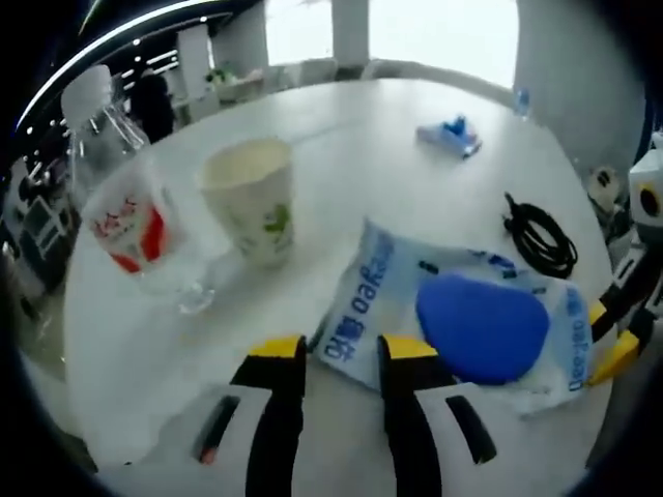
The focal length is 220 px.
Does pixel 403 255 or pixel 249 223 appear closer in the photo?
pixel 249 223

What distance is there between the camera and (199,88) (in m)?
3.232

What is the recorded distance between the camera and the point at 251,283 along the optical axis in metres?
0.155

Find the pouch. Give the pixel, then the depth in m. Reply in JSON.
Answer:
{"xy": [456, 321], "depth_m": 0.116}

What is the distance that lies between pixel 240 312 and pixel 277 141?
4.89 inches

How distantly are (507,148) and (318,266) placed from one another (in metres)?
0.515

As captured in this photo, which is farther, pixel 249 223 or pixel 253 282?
pixel 253 282

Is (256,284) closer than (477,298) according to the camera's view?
No

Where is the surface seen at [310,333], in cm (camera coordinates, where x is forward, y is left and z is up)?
(12.9, 1.9, -5.7)

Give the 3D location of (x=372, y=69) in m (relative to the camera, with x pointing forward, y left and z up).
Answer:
(1.094, -0.206, 1.122)

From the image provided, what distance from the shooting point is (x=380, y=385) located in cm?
9.1

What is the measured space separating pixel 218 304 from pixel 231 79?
3.369m

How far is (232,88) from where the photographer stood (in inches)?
85.14

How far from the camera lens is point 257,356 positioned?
0.281 feet

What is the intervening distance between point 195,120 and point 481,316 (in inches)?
120.82

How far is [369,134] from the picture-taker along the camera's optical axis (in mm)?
352

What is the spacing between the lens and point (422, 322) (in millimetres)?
120

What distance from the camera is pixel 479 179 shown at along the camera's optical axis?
25.8 cm
